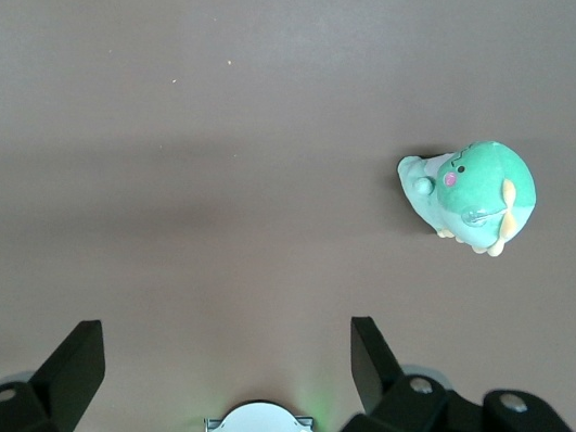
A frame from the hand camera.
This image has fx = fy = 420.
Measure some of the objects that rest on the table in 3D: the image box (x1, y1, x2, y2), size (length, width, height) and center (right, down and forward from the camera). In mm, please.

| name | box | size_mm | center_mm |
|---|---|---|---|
| turquoise plush toy | [398, 141, 536, 256] | [127, 91, 185] | [213, -40, 557] |

